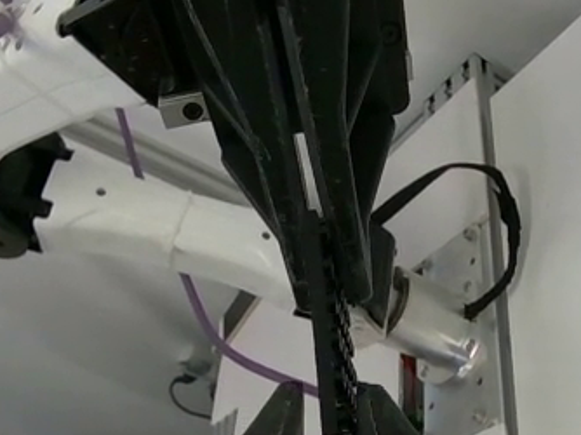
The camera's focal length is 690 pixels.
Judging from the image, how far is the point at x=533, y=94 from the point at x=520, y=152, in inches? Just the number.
2.5
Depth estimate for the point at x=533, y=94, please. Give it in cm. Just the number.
64.9
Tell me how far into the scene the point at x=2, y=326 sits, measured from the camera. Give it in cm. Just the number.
128.4
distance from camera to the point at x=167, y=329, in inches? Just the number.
50.0
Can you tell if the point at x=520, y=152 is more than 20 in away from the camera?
yes
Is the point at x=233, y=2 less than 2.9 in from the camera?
no
